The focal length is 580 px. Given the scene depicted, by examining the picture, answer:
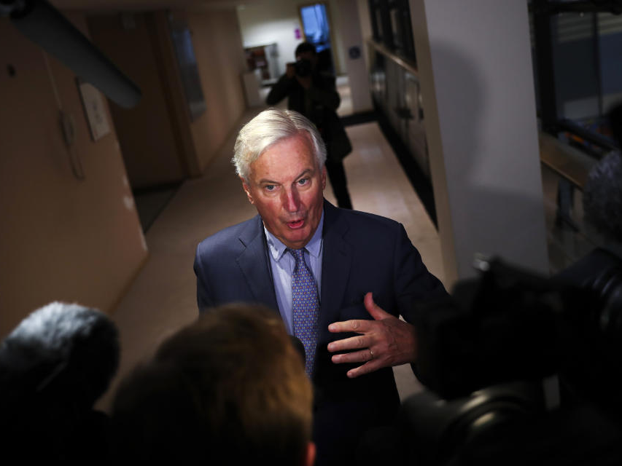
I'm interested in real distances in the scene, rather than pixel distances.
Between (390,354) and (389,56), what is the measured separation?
787 cm

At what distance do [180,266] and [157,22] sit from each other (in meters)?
4.12

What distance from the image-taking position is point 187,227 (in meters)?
6.22

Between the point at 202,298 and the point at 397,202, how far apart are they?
438 centimetres

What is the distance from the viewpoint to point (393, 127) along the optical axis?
948 cm

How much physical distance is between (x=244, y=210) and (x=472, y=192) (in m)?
4.48

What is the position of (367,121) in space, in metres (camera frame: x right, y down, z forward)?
(1.03, -2.03, 10.63)

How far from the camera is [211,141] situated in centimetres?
956

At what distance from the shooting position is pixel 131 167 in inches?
326

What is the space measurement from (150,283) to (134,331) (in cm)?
84

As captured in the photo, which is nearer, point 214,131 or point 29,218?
point 29,218

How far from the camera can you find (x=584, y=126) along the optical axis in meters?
3.34

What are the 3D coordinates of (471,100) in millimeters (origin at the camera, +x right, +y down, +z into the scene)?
(569, -472, 2058)

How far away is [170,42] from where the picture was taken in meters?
7.85

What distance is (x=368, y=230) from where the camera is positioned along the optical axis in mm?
1637

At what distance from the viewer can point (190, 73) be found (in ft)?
28.1

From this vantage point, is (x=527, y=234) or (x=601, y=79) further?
(x=601, y=79)

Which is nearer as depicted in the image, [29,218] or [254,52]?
[29,218]

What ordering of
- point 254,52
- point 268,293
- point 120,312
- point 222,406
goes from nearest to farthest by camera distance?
point 222,406
point 268,293
point 120,312
point 254,52

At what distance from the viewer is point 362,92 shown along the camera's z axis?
11789 millimetres

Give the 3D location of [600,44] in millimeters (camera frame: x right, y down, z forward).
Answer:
(2517, -1639, 5034)

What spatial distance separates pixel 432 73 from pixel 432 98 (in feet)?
0.41

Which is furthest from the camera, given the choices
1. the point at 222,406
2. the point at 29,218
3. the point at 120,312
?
the point at 120,312
